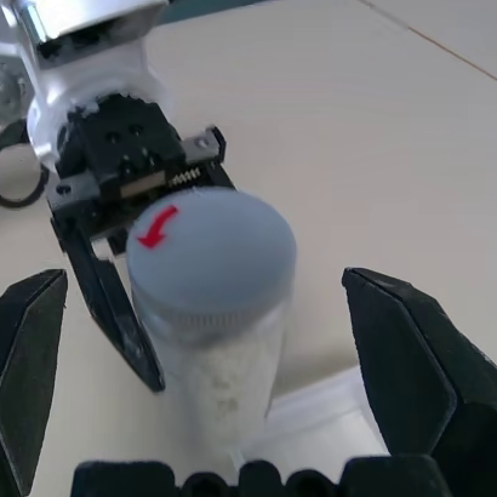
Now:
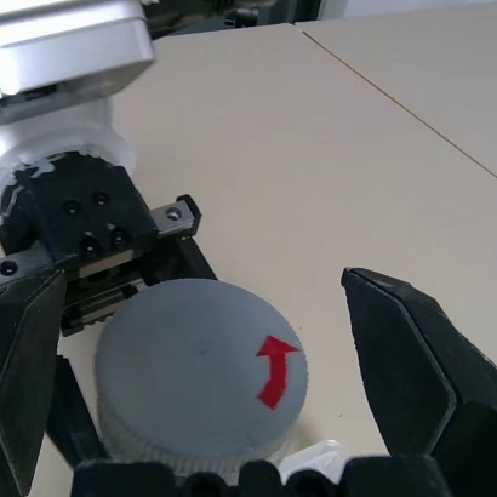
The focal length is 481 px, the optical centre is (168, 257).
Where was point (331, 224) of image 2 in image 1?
[378, 176]
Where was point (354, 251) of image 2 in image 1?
[401, 199]
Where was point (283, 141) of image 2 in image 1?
[329, 101]
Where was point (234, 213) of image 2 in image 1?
[280, 172]
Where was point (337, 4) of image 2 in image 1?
out of view
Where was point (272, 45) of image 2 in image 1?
[319, 9]
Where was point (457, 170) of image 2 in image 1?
out of view
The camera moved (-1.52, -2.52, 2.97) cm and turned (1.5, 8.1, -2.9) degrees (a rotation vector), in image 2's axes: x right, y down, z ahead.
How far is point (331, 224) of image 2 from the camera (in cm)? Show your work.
Match in image 1: (378, 176)
Lens distortion: small
Without the rotation = (378, 176) rotated by (-1.5, -8.1, 2.9) degrees = (304, 201)
Shift in x = 304 - 331 = -27 px
Pixels from centre = 304 - 168 = 136 px
Depth = (focal length * move right - pixels from centre * move ahead) / shift = (481 * (-1.52) - 136 * 2.97) / (-27) = (-731.12 - 403.92) / (-27) = -1135.04 / (-27) = 42.0 cm
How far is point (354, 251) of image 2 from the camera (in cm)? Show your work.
Match in image 1: (401, 199)
Lens distortion: small
Without the rotation = (401, 199) rotated by (-1.5, -8.1, 2.9) degrees = (324, 224)
Shift in x = 324 - 354 = -30 px
Pixels from centre = 324 - 168 = 156 px
Depth = (focal length * move right - pixels from centre * move ahead) / shift = (481 * (-1.52) - 156 * 2.97) / (-30) = (-731.12 - 463.32) / (-30) = -1194.44 / (-30) = 39.8 cm
